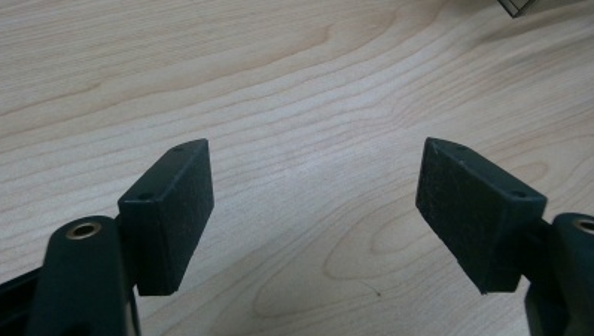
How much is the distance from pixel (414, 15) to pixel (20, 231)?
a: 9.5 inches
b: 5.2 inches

a

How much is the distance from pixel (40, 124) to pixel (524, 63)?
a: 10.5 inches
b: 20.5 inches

a

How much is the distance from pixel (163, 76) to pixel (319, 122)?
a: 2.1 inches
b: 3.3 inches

b

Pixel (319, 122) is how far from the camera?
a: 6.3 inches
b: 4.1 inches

a

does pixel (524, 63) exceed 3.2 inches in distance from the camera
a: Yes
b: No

a

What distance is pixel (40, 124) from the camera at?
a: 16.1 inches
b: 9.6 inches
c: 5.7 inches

c

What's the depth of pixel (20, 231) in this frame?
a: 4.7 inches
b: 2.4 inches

a

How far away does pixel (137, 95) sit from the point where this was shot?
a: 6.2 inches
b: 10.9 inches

a

